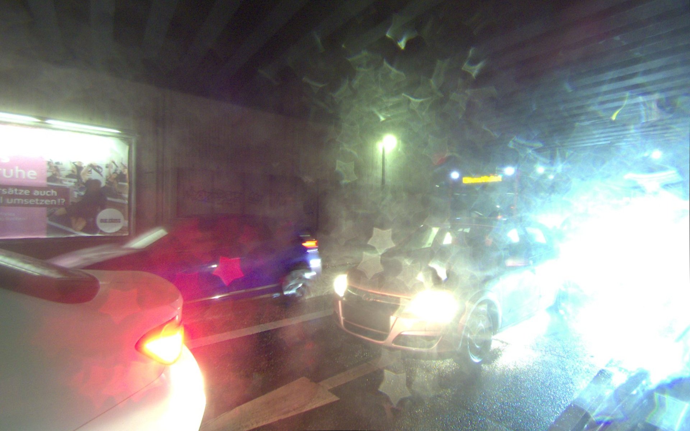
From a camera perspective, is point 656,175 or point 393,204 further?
point 656,175

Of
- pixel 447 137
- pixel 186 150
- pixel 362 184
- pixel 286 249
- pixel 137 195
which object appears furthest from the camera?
pixel 447 137

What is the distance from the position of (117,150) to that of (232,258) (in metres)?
6.45

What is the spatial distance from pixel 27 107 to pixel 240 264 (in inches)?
284

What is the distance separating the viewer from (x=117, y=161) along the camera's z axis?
30.9 feet

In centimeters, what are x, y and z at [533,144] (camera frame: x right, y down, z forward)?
(1134, -378, 2090)

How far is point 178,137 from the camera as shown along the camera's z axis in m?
10.5

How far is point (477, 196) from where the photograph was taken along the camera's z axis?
14.1 metres

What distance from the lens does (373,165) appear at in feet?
53.2

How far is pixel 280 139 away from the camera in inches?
507

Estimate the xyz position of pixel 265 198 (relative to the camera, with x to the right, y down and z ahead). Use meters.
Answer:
(-2.64, -0.43, 12.51)

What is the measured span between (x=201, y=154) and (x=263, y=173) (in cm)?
220

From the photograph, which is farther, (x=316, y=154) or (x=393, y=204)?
(x=393, y=204)

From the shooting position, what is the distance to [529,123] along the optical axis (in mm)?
15628

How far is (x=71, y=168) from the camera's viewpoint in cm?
877

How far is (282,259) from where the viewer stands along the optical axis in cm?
576

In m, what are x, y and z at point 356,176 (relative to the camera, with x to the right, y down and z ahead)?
(0.71, -1.47, 15.49)

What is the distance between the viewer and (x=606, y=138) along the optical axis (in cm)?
1851

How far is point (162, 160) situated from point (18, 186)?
322 centimetres

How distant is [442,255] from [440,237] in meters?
0.30

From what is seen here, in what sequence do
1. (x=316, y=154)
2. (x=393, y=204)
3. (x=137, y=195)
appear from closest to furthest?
(x=137, y=195) → (x=316, y=154) → (x=393, y=204)

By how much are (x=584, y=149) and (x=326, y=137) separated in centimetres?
1684

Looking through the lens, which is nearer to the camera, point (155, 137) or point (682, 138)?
point (155, 137)
